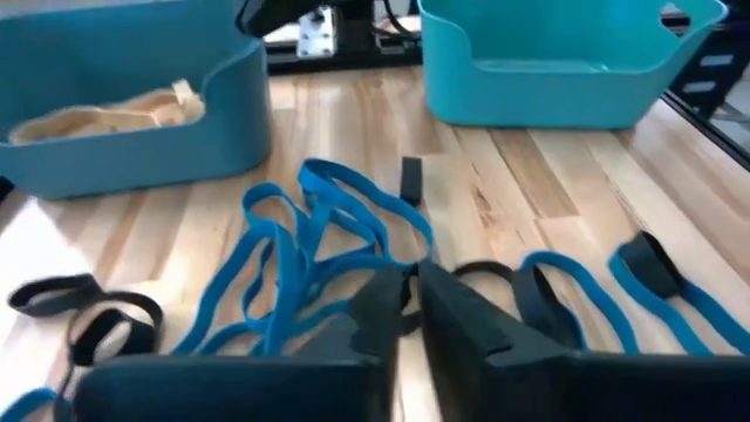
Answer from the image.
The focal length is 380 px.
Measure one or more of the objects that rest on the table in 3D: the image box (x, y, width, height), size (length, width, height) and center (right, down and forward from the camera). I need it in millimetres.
- black strap: [400, 157, 23, 49]; [48, 19, 17]; [33, -25, 354] mm

